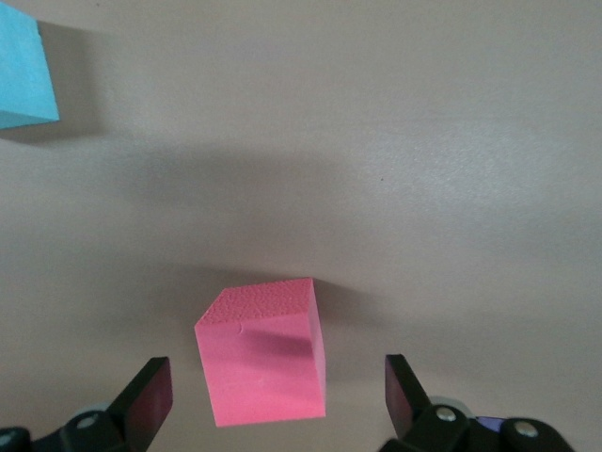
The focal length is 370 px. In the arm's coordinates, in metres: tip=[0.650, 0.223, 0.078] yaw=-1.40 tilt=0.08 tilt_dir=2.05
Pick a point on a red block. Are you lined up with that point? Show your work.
Red block: pixel (264, 365)
Spot straight below the gripper: (283, 345)
Offset right in the picture ≈ -0.009 m
Offset up in the picture ≈ -0.012 m
Picture right, in the arm's axes = (cos(yaw), sin(yaw)) = (cos(-1.40), sin(-1.40)) = (0.170, -0.985)
Picture up, in the arm's axes = (-sin(yaw), cos(yaw)) = (0.985, 0.170)
Move = offset right × picture right + offset up × picture up = -0.009 × (0.170, -0.985) + (-0.012) × (0.985, 0.170) = (-0.013, 0.007) m
Target = tip + move = (0.650, 0.223) + (-0.013, 0.007) = (0.637, 0.230) m
Distance to move = √((-0.013)² + 0.007²) = 0.015 m
Lined up (within 0.02 m)? 0.015 < 0.02, so yes
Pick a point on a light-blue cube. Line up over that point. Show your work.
Light-blue cube: pixel (25, 69)
Spot straight below the gripper: (283, 345)
Offset right in the picture ≈ -0.153 m
Offset up in the picture ≈ 0.145 m
Picture right, in the arm's axes = (cos(yaw), sin(yaw)) = (cos(-1.40), sin(-1.40)) = (0.170, -0.985)
Picture up, in the arm's axes = (-sin(yaw), cos(yaw)) = (0.985, 0.170)
Move = offset right × picture right + offset up × picture up = -0.153 × (0.170, -0.985) + 0.145 × (0.985, 0.170) = (0.117, 0.175) m
Target = tip + move = (0.650, 0.223) + (0.117, 0.175) = (0.767, 0.398) m
Distance to move = √(0.117² + 0.175²) = 0.211 m
Lined up to begin with (within 0.02 m)? 0.211 ≥ 0.02, so no
